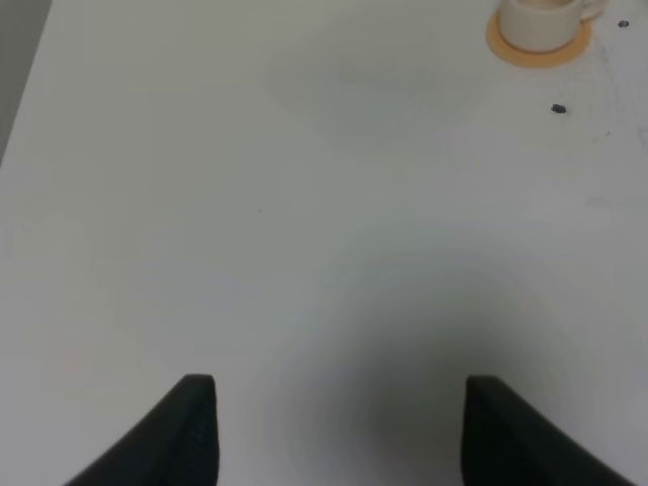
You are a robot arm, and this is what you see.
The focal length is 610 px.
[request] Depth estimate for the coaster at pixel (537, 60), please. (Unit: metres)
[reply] 0.405m.
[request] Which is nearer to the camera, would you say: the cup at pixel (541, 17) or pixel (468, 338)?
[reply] Pixel (468, 338).
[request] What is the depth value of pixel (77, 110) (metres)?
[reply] 0.467m.
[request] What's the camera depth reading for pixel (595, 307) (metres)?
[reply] 0.323m.
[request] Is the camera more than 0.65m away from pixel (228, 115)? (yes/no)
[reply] No.
